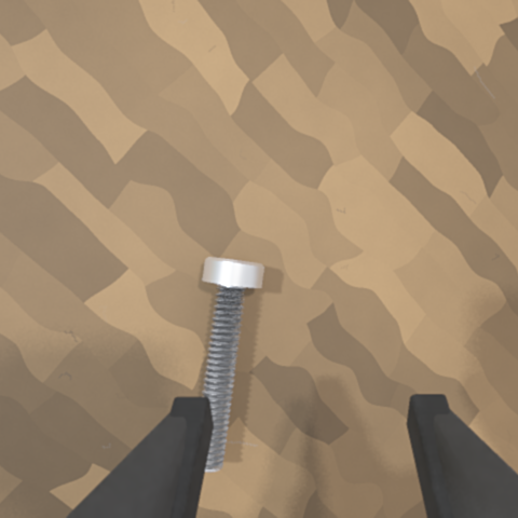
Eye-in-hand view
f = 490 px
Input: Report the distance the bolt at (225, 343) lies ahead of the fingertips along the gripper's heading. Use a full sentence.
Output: Moving straight along its axis, the tool tip reaches the level of the bolt at (225, 343) after 6.0 cm.
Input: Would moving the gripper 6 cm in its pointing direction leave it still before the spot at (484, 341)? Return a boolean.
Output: True
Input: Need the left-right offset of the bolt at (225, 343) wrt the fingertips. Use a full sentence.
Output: The off-center distance of the bolt at (225, 343) from the gripper centerline is 3.1 cm left.
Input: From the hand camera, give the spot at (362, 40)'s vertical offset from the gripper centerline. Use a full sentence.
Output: Seen from the wrist camera, the spot at (362, 40) sits off the gripper axis vertically, at 6.3 cm up.
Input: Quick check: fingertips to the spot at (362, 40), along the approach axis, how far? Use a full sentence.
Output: Ignoring sideways offset, the spot at (362, 40) is ahead of the fingertips along the gripper's axis by 15.3 cm.
